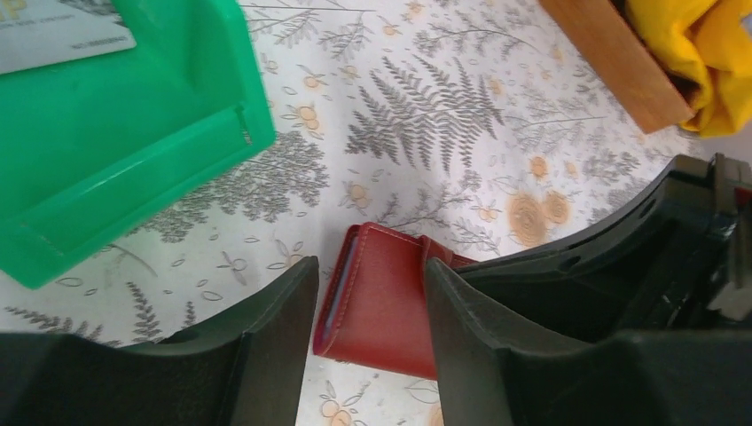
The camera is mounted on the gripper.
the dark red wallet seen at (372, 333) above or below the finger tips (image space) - Below.
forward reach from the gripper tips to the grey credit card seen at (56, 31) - 10.8cm.
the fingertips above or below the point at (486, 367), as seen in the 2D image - Above.
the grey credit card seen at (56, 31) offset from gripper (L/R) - 15.7cm to the left.
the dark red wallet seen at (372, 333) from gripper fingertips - 5.9cm.
